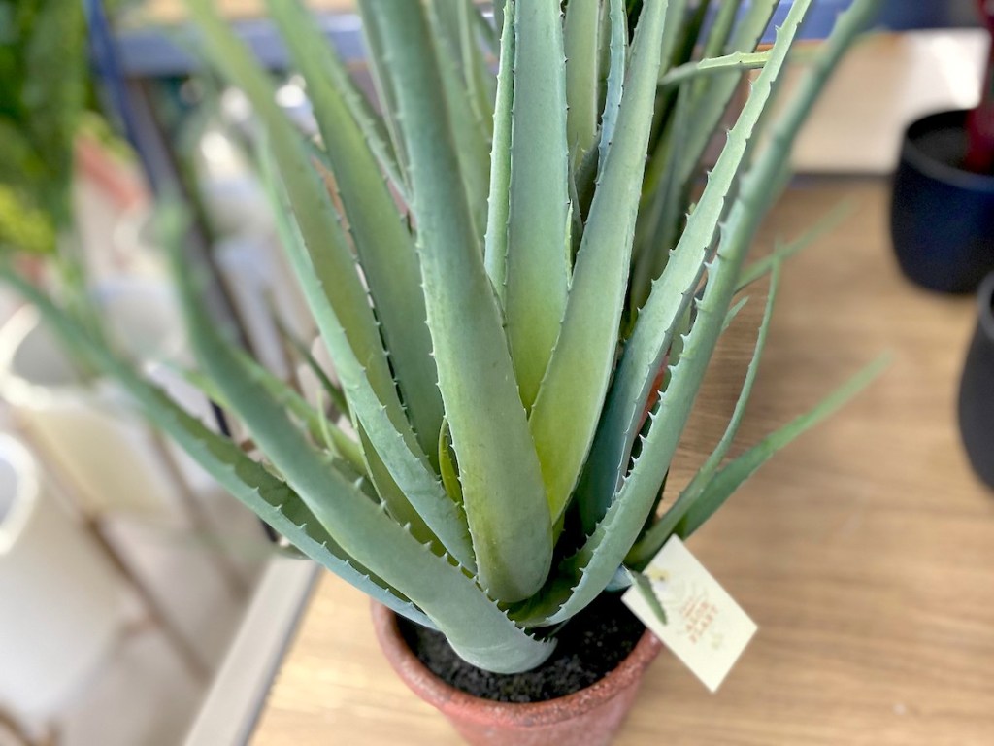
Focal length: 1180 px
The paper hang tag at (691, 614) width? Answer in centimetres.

That'd be about 4.5 centimetres.

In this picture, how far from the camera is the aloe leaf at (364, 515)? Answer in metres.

0.488 metres, roughly.

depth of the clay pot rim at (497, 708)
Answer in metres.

Approximately 0.618 metres.

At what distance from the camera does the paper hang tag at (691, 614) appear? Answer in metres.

It's about 0.662 metres away.

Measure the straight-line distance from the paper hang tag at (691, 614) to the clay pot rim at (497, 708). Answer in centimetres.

It's about 12.4 centimetres.

